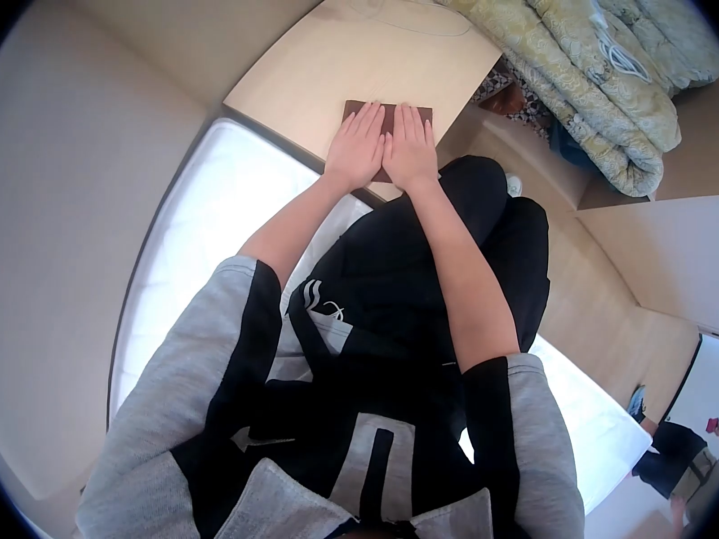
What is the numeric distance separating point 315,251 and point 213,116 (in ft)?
1.19

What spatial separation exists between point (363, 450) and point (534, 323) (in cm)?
40.0

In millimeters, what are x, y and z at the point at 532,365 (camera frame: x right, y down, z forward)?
(152, 86, 198)

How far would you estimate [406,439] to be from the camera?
0.20 m

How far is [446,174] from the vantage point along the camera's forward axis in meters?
0.42

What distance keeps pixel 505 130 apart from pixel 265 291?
1.02 m

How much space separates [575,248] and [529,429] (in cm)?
114.2

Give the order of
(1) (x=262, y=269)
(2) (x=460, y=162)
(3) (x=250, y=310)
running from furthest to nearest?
1. (2) (x=460, y=162)
2. (1) (x=262, y=269)
3. (3) (x=250, y=310)

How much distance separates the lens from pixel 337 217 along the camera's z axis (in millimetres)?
462

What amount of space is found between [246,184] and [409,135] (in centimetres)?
29.3

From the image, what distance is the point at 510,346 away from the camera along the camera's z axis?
0.716 feet

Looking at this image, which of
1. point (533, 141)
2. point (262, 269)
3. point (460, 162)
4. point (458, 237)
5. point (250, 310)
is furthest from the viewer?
point (533, 141)

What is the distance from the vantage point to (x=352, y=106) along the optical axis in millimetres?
419

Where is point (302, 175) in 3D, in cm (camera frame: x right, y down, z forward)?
(-9.8, -16.2, 45.0)

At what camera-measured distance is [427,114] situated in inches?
16.26

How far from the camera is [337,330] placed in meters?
0.35

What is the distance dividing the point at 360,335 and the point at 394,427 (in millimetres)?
147

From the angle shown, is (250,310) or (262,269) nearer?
(250,310)

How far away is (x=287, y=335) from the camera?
380mm

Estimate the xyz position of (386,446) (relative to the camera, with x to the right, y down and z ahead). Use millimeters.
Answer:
(23, 151, 201)

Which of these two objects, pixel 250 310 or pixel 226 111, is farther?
pixel 226 111

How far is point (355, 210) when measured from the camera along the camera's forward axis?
45.1cm
